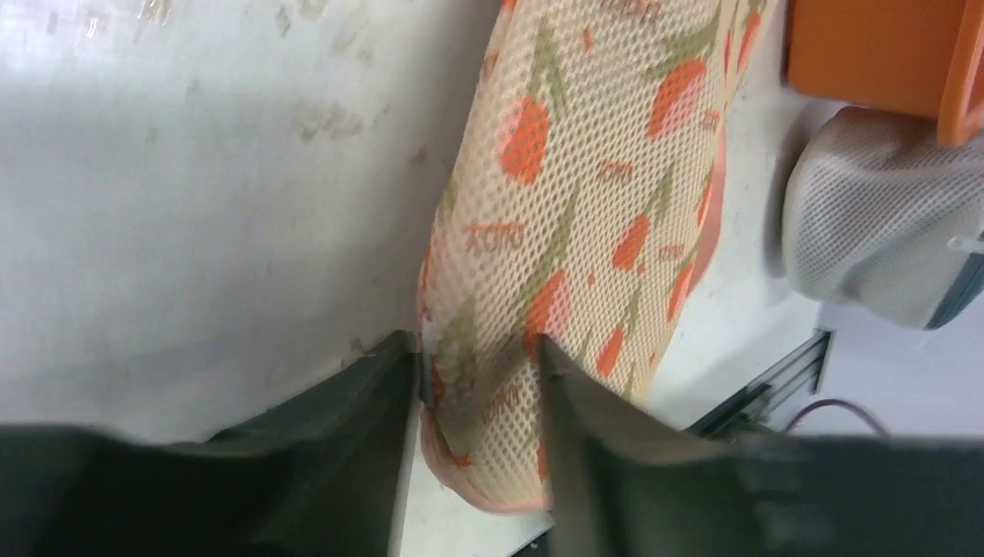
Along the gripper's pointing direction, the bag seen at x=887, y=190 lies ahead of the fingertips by 19.2cm.
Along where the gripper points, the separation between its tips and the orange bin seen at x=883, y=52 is 21.6cm.
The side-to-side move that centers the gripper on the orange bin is 23.8cm right.
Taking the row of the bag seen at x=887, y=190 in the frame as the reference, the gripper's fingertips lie below it.
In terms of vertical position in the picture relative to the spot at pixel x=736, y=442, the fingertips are further up.
